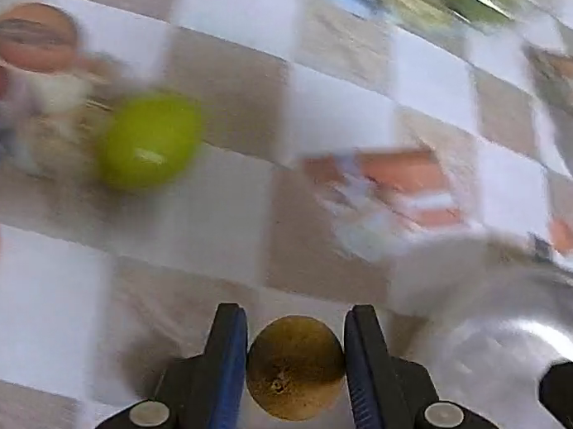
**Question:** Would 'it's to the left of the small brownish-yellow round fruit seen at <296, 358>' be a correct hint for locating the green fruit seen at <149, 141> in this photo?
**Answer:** yes

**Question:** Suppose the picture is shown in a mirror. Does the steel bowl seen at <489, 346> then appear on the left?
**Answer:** yes

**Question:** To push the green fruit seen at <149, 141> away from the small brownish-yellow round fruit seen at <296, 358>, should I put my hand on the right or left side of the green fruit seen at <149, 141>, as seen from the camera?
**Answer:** right

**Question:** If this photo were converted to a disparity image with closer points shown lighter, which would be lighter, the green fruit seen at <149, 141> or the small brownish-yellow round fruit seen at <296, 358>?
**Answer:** the small brownish-yellow round fruit

